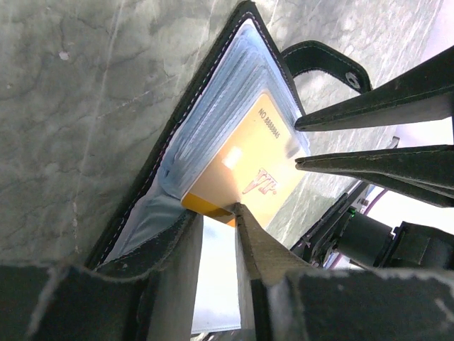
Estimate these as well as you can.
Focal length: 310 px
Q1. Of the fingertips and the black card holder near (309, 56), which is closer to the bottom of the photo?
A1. the fingertips

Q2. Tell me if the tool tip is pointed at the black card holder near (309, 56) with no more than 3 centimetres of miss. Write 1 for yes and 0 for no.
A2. 0

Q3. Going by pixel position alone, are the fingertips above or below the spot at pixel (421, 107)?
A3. below

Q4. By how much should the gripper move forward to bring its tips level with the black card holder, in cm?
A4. 6.5

